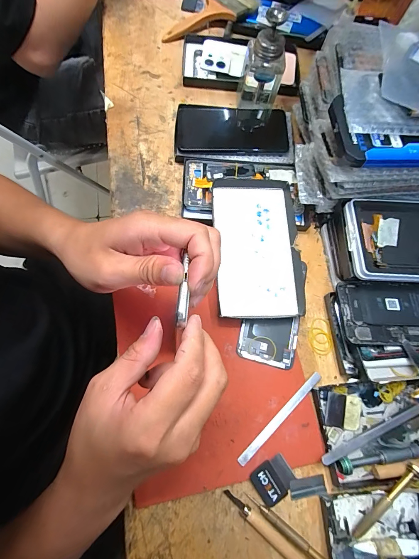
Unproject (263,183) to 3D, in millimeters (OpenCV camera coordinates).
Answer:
(69, -129, 394)

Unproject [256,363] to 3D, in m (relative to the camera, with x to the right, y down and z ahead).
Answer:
(0.051, 0.098, 0.334)

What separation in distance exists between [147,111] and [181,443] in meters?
0.46

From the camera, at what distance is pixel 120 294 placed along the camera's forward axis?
1.113 feet

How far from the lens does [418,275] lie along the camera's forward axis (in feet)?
1.10

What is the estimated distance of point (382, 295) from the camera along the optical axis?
1.156 feet

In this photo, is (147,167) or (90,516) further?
(147,167)

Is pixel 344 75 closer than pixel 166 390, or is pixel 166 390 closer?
pixel 166 390

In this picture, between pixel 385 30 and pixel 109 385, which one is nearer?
pixel 109 385

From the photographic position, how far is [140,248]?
217 millimetres

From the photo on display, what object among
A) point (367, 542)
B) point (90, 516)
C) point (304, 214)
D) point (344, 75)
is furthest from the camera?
point (304, 214)

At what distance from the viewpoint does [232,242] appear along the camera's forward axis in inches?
14.73

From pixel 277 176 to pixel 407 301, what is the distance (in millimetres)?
228

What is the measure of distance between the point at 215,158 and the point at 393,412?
0.39m

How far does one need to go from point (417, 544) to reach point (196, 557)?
0.703 ft

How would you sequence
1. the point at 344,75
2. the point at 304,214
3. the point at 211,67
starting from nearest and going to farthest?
the point at 344,75 < the point at 304,214 < the point at 211,67

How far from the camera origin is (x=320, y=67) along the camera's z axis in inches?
14.61

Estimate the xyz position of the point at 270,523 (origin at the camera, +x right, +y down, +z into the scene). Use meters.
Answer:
(0.059, 0.240, 0.282)

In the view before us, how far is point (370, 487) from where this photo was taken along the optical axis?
300 mm

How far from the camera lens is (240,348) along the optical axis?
0.34 m

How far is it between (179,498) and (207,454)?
0.162 ft

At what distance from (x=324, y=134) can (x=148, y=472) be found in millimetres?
381

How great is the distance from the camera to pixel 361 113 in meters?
0.31
